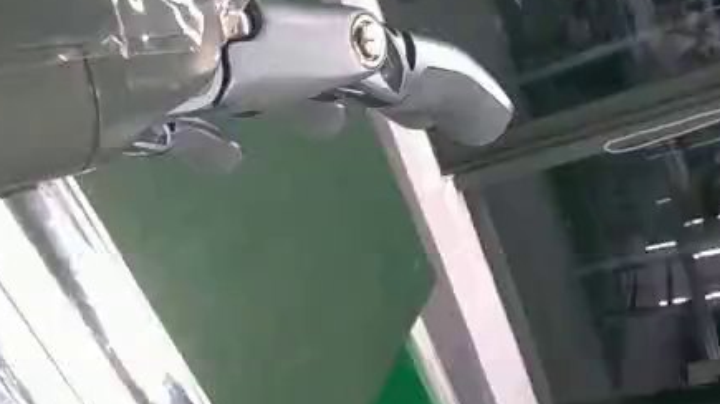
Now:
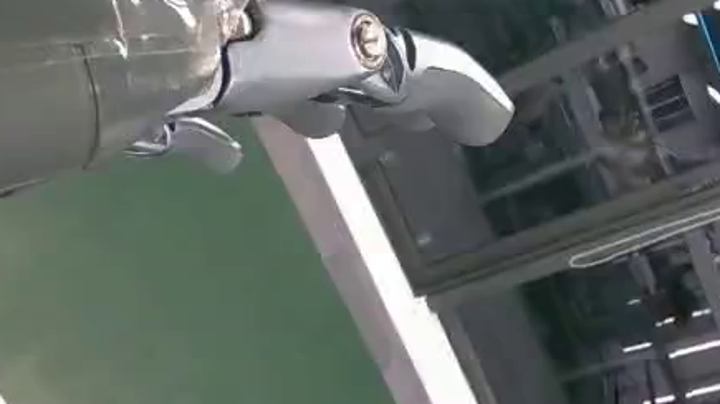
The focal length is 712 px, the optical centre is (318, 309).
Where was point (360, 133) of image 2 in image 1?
[397, 1]
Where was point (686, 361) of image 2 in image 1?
[709, 263]
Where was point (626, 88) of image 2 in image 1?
out of view
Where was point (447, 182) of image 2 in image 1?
[484, 60]
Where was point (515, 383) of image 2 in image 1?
[534, 272]
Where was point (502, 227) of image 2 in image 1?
[537, 109]
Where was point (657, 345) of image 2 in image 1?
[682, 245]
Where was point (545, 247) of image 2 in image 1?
[580, 130]
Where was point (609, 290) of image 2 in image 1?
[640, 186]
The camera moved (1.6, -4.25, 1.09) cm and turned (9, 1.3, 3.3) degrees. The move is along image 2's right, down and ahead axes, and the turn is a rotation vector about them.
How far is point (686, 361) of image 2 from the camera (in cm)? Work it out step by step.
Match in image 1: (709, 263)
Lens distortion: small
Without the rotation = (709, 263) rotated by (-9, -1.3, -3.3) degrees = (688, 353)
Parallax in y = 353 - 361 = -8 px, too small to triangulate
Depth by eye ≈ 258.1 cm
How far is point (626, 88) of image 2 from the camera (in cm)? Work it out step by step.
Match in image 1: out of view, so can't triangulate
Depth by eye ≈ 231.5 cm
